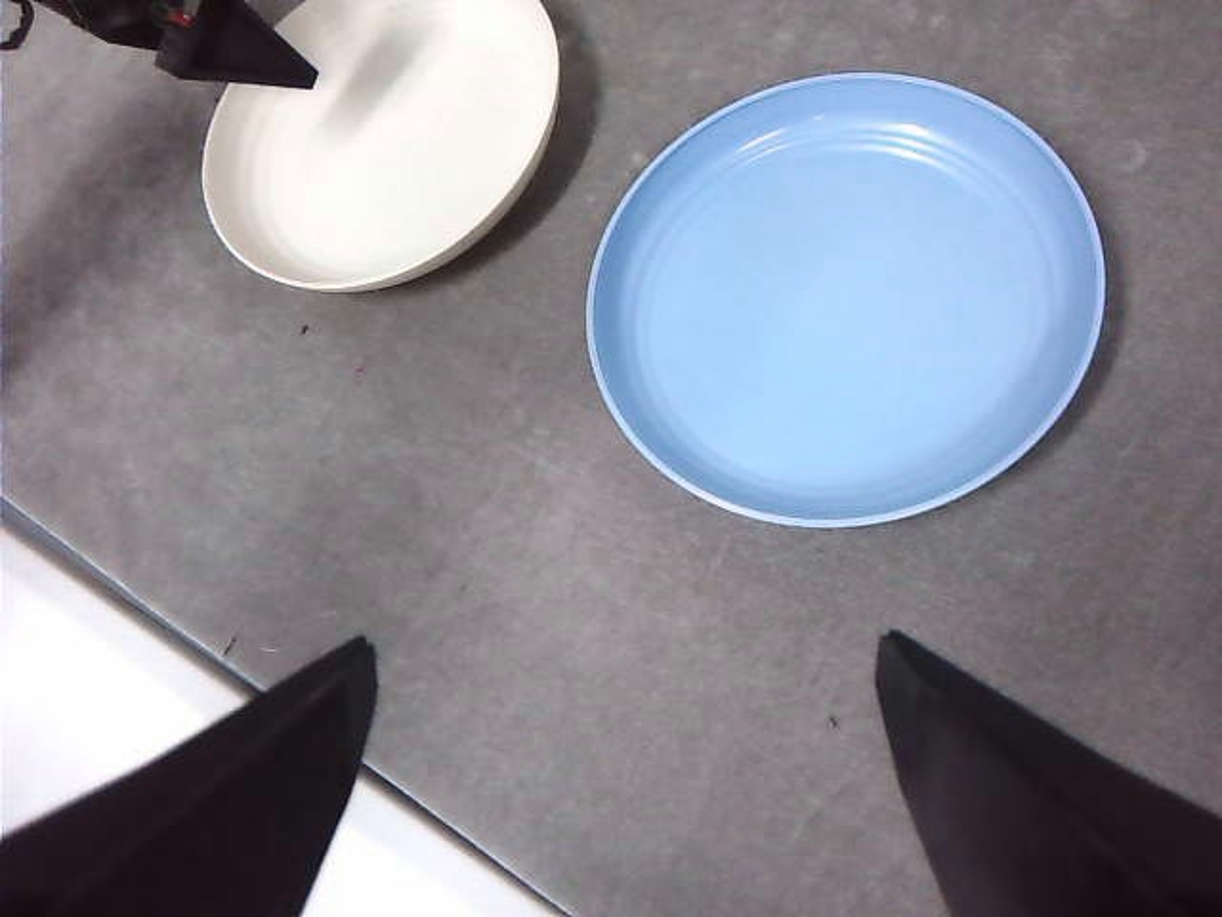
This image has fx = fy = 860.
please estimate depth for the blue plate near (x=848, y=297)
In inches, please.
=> 14.4 inches
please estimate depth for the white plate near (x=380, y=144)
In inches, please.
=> 17.9 inches
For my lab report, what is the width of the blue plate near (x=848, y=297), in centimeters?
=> 20.0 centimeters
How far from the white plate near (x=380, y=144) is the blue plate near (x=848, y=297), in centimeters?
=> 26.0 centimeters
